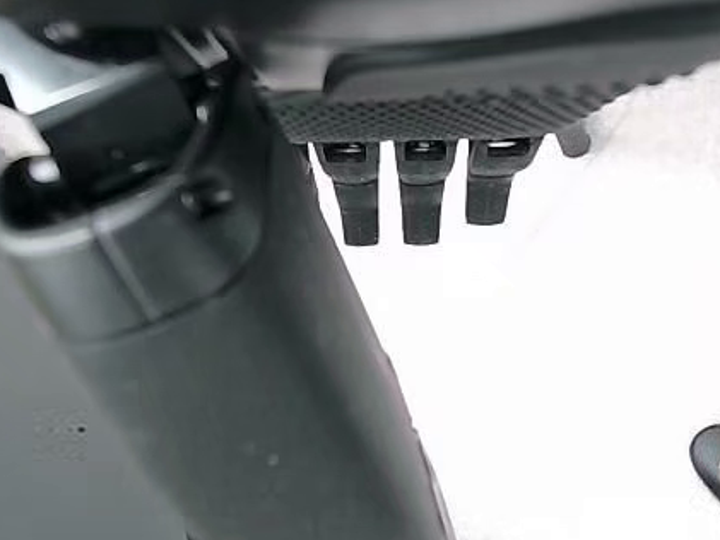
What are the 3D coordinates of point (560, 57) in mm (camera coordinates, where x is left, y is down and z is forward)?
(-24, -25, 62)

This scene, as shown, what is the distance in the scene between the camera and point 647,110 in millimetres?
584

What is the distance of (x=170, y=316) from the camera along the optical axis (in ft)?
0.20

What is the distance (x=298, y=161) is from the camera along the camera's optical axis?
0.07 metres

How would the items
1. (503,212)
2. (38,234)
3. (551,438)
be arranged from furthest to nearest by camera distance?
(551,438) → (503,212) → (38,234)

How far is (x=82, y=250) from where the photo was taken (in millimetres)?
56

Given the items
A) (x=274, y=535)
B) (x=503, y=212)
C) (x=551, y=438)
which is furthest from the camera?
(x=551, y=438)

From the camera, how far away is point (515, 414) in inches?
22.62

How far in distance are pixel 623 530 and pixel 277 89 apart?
58.5 centimetres

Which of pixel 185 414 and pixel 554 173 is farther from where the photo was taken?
pixel 554 173

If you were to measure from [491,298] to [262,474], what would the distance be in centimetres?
57.2

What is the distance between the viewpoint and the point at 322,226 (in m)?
0.08

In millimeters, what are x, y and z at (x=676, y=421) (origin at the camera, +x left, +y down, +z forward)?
(-313, 150, 505)

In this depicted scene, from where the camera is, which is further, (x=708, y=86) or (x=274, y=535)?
(x=708, y=86)

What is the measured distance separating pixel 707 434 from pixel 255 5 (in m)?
0.58

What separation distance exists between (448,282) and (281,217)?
598 mm

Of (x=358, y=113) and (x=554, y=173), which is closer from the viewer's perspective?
(x=358, y=113)

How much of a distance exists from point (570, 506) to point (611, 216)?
0.32 m

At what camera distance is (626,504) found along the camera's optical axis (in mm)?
507

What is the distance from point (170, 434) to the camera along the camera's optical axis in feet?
0.22

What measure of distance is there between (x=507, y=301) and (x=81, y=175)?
589mm

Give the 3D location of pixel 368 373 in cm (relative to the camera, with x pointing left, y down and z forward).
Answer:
(-0.1, 1.7, 8.2)

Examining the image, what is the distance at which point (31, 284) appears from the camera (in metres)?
0.06
